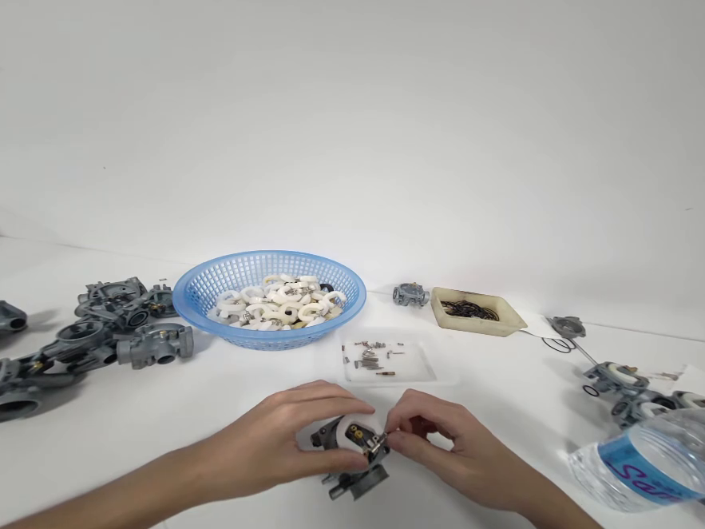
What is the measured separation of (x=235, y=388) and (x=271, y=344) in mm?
74

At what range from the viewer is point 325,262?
51.7cm

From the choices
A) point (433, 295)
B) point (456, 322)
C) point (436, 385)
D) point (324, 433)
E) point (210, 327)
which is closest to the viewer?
point (324, 433)

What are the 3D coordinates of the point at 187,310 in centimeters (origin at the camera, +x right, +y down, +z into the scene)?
(-21.0, 7.8, 32.4)

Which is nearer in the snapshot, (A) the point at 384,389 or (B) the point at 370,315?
(A) the point at 384,389

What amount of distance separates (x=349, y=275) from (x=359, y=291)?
5.9cm

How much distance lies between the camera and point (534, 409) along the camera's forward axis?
0.359 m

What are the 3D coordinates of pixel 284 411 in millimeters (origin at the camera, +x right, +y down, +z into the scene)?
(-54, 155, 199)

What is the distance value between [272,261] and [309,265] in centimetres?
7.5

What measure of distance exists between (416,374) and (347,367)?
0.109 m

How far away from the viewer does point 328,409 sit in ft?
0.669

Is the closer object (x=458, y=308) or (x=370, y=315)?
(x=370, y=315)

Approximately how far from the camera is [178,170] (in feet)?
3.237

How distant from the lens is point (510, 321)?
0.516 meters

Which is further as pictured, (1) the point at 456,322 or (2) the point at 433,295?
(2) the point at 433,295

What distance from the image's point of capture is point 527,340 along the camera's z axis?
50.9cm

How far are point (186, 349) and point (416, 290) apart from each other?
16.37 inches

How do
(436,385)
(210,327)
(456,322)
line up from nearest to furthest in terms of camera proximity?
(210,327) → (436,385) → (456,322)

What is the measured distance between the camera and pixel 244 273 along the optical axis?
496 mm

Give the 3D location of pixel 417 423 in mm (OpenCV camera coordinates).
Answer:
(69, 220, 254)

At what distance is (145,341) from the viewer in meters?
0.324

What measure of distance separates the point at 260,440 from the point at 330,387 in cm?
7.5

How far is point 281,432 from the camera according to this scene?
193 mm
